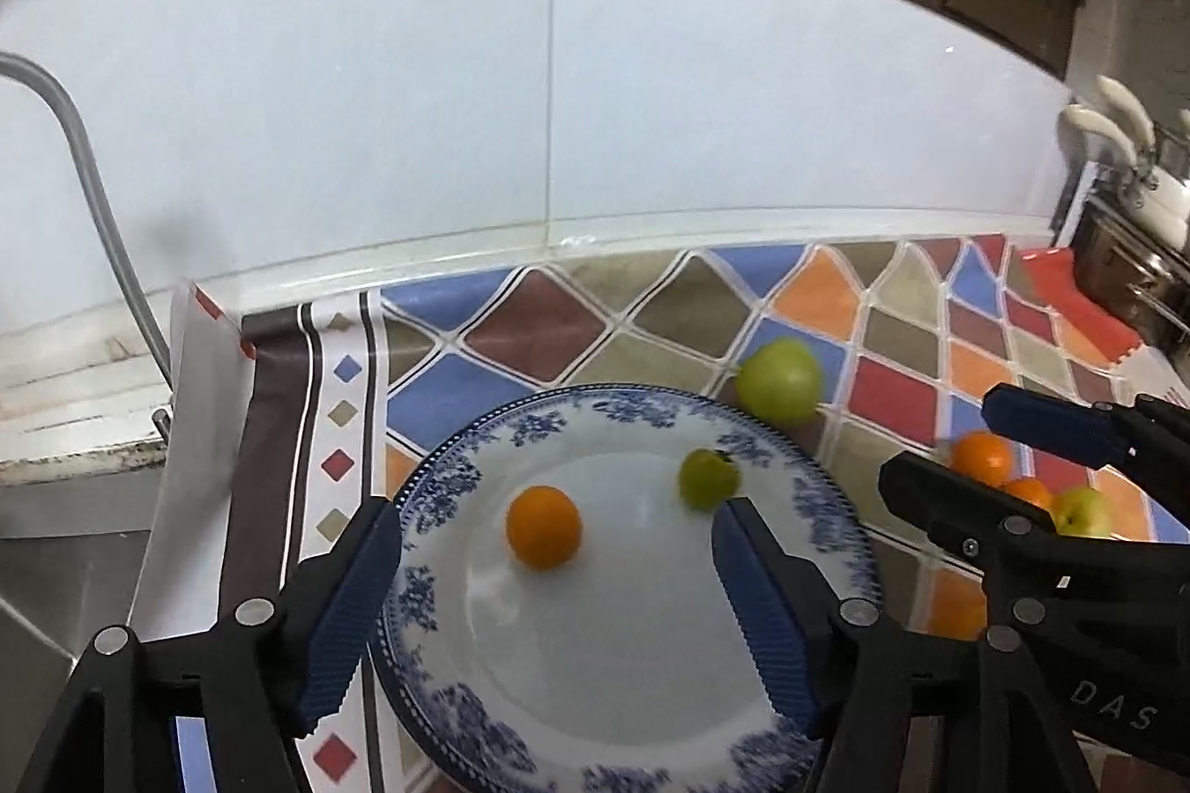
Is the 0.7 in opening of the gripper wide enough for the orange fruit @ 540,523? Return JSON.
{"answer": false}
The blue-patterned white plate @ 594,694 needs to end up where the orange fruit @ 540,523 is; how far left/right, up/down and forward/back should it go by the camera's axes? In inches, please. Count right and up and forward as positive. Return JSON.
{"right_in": -0.8, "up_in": 2.4, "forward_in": 1.2}
